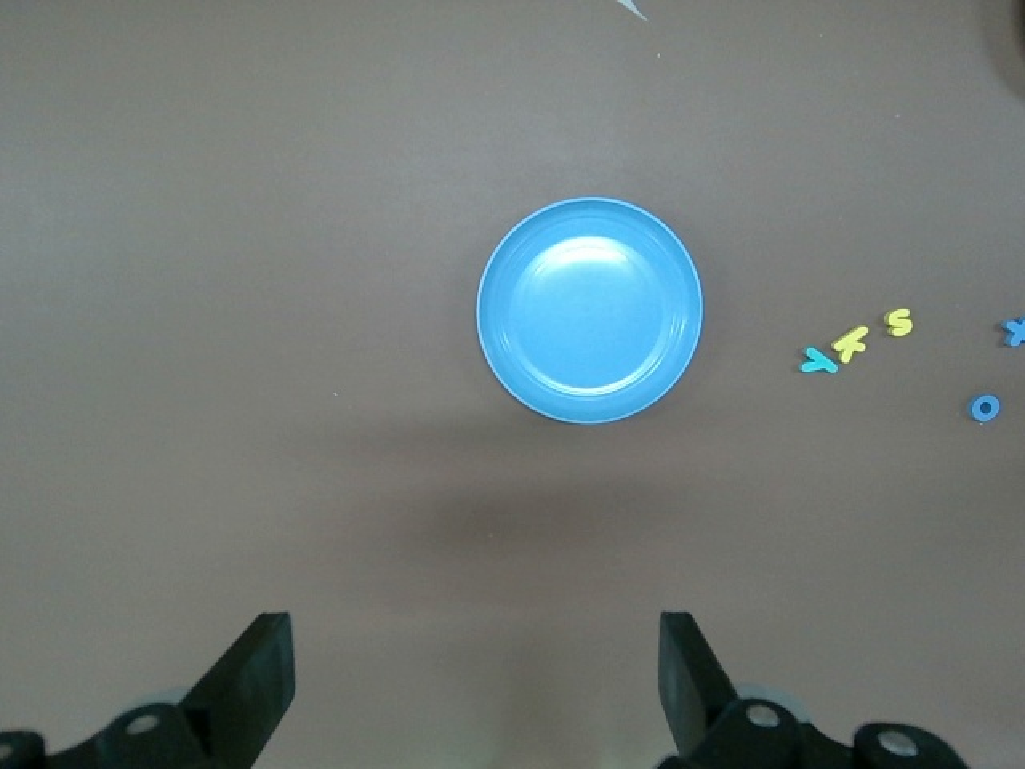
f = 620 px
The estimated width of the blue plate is 196 mm.
